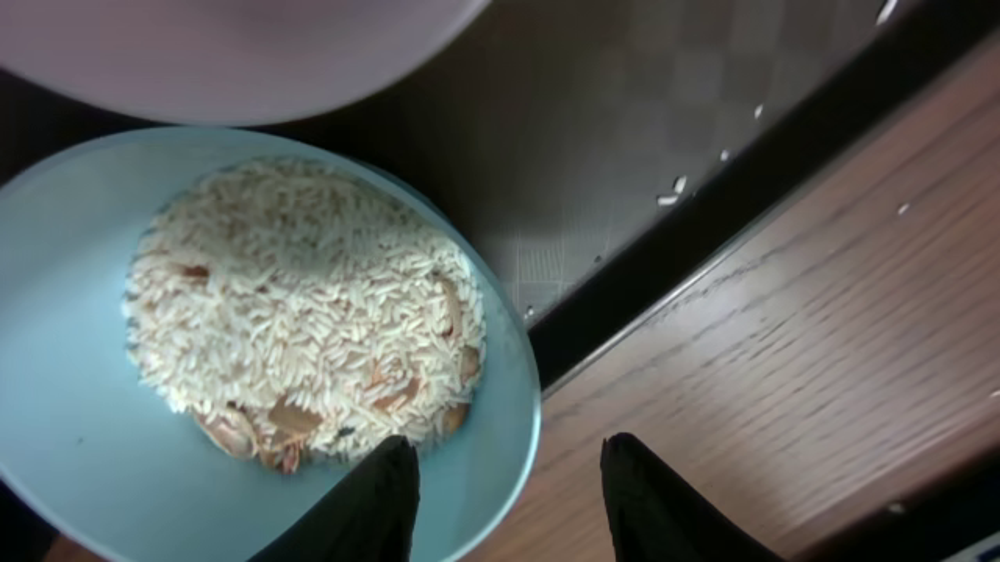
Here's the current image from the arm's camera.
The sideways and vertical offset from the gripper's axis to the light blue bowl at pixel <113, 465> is 0.101 meters left and 0.028 meters down.
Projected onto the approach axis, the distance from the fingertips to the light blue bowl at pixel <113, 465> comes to 0.025 meters.
